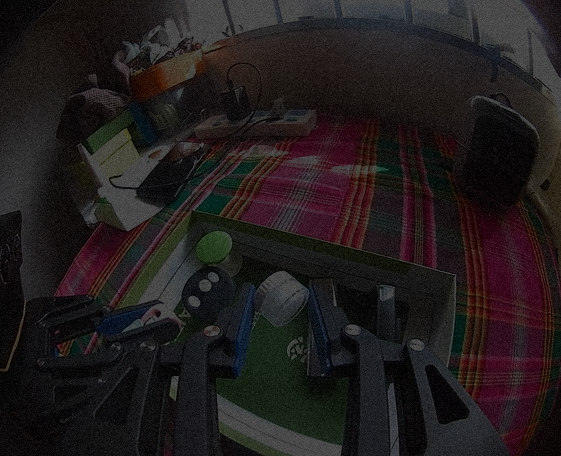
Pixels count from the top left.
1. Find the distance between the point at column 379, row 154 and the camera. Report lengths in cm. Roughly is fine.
The point at column 379, row 154 lies at roughly 28 centimeters from the camera.
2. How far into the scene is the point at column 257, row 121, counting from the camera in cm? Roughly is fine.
The picture puts the point at column 257, row 121 at a depth of 36 centimeters.
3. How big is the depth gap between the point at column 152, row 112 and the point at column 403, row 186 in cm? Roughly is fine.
From the viewpoint, the point at column 152, row 112 is farther than the point at column 403, row 186 by approximately 23 centimeters.
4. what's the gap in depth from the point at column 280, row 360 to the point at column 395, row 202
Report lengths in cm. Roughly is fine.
Along the depth axis, the point at column 395, row 202 lies beyond the point at column 280, row 360 by 8 centimeters.
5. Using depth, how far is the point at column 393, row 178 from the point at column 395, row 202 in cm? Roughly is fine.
In the real scene, the point at column 393, row 178 and the point at column 395, row 202 are separated by 4 centimeters, point to point.
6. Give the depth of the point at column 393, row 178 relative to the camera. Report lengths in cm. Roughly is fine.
Measured from the camera, the point at column 393, row 178 is 24 centimeters away.
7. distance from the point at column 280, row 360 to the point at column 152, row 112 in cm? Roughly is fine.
Going straight from the point at column 280, row 360 to the point at column 152, row 112 covers 64 centimeters.
